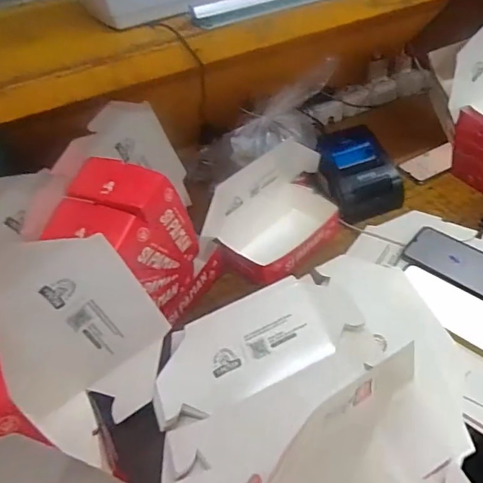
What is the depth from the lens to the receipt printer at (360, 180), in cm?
89.9
